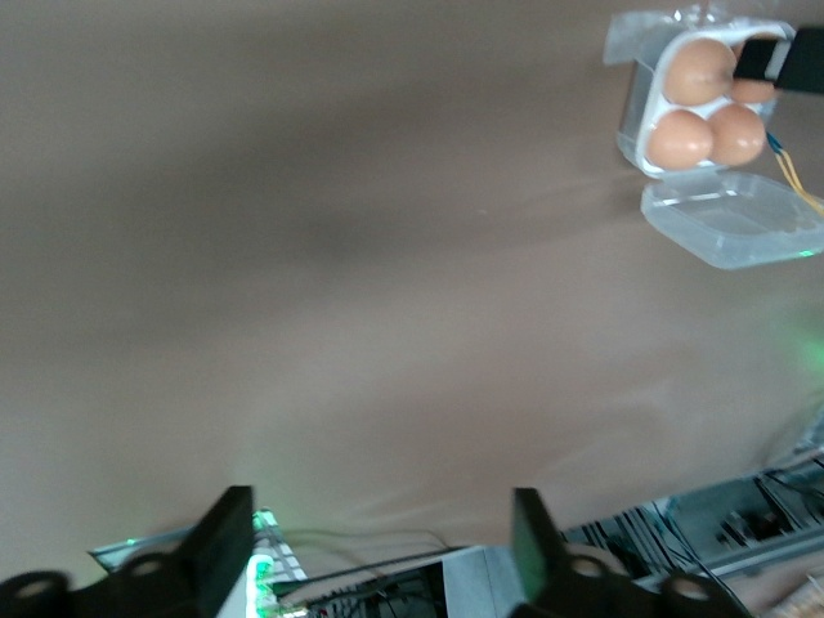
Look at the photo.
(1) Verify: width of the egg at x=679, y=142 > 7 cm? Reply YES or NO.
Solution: NO
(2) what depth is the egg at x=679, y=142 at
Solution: About 35.1 cm
